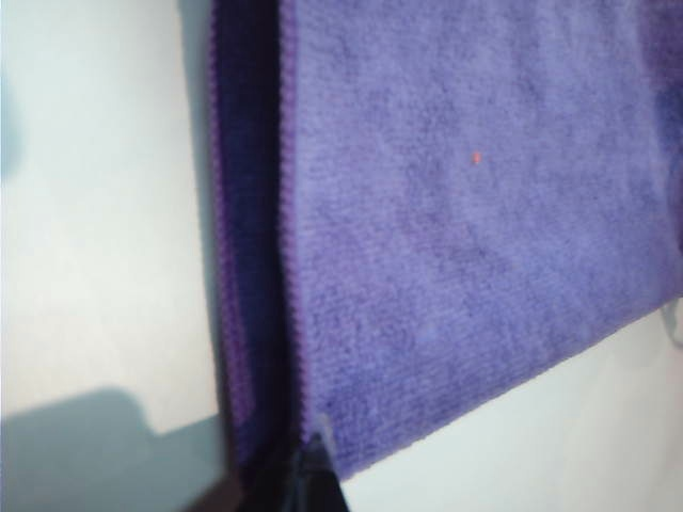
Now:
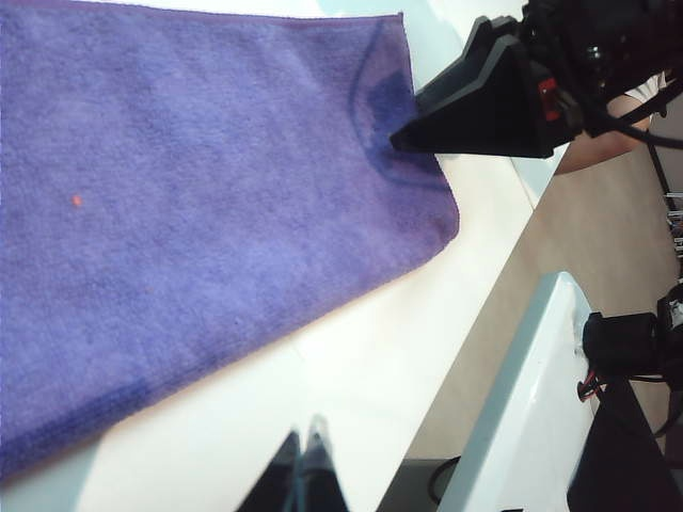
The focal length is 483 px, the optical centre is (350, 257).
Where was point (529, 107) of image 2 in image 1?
out of view
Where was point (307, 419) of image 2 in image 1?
out of view
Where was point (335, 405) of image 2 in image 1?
out of view
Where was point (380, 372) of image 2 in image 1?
out of view
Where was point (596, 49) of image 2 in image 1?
out of view
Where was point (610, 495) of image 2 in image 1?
out of view
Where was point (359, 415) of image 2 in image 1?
out of view
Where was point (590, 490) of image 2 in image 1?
out of view
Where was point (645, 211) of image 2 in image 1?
out of view
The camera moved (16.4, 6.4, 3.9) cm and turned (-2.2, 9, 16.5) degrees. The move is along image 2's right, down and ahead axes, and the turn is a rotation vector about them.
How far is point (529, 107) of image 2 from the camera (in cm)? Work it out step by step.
Same point in image 1: out of view, so can't triangulate
Estimated depth ≈ 23.8 cm
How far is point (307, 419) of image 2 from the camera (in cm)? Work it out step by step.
Same point in image 1: out of view, so can't triangulate
Estimated depth ≈ 22.6 cm
